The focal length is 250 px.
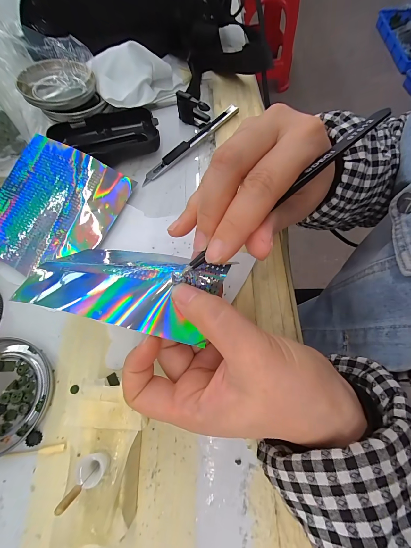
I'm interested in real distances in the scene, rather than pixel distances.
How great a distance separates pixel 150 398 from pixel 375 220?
1.026 feet

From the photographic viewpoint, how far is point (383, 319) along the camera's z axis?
8.18 inches

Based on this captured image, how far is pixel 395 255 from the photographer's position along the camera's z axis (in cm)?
19.7

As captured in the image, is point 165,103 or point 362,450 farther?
point 165,103

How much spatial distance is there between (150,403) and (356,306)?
20.0 cm

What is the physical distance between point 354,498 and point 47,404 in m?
0.20

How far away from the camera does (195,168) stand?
0.27 meters

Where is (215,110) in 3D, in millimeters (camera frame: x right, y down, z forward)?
(12, -194, 300)

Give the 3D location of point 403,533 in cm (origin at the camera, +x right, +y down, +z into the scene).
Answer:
(8.6, 11.3, 11.0)

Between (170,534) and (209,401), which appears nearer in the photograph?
(209,401)

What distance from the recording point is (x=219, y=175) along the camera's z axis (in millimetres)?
123

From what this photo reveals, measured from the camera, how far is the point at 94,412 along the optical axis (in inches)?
6.12

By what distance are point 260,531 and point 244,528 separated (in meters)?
0.01

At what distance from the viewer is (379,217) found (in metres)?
0.29

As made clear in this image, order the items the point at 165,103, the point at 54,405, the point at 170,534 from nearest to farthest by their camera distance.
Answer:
the point at 170,534 < the point at 54,405 < the point at 165,103

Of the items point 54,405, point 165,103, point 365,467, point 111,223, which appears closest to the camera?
point 365,467

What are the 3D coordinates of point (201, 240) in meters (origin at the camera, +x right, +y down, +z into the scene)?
(-0.002, -0.019, 0.139)

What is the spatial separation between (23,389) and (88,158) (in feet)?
0.67

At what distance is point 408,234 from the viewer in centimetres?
19.2

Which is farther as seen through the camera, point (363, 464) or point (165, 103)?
point (165, 103)

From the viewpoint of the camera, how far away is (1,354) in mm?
199

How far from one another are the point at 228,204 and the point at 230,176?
14 mm

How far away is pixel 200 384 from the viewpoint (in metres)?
0.14
